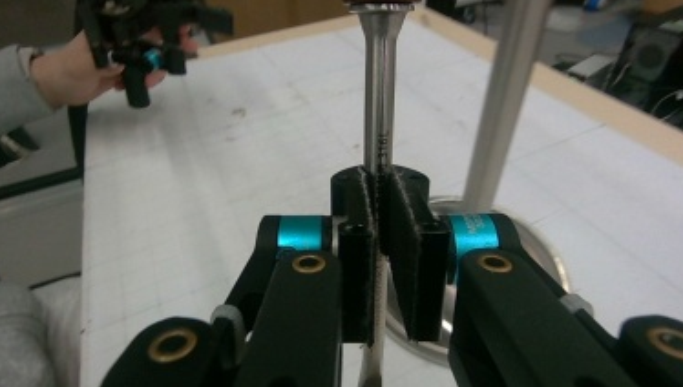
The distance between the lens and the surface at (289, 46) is 0.621 metres.
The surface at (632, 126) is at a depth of 0.441 metres.
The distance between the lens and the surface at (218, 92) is 0.519 metres.
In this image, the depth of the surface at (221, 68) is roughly 0.572 metres.
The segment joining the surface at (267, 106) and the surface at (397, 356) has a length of 0.338 metres.
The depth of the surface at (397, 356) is 0.245 metres.
